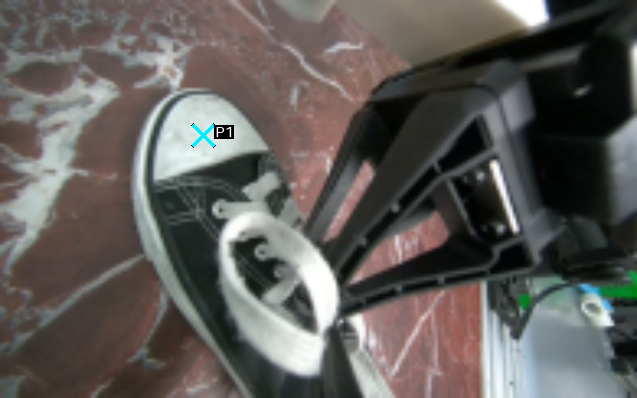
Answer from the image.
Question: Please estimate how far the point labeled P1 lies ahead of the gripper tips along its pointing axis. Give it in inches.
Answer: 2.7 in.

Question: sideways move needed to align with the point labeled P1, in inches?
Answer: Left: 2.6 in.

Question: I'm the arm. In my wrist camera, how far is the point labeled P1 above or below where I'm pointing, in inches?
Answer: Up: 2.4 in.

